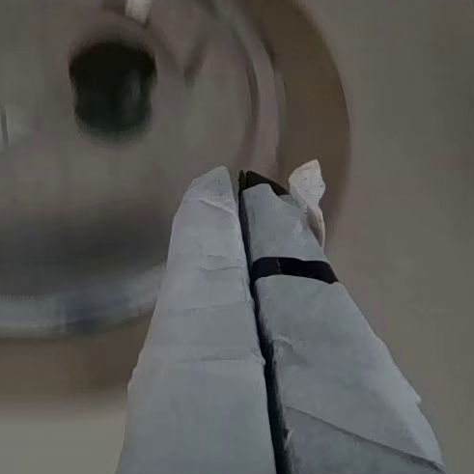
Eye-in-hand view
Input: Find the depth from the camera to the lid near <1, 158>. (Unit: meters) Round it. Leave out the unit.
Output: 0.31
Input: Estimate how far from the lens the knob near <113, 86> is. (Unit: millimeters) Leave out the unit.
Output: 299
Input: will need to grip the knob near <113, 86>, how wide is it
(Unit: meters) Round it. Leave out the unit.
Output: 0.04
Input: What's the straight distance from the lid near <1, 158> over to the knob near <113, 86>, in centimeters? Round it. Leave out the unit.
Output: 7
